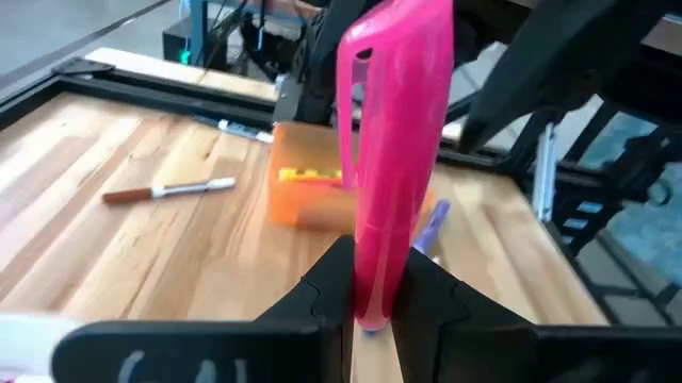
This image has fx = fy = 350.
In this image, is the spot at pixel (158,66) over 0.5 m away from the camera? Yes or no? Yes.
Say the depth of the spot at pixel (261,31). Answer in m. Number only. 1.812
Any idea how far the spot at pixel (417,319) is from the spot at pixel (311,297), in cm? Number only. 2.5
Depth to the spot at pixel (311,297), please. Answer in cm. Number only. 6.6
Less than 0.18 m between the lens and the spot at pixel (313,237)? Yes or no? No.
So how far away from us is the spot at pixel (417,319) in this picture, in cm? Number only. 7.5
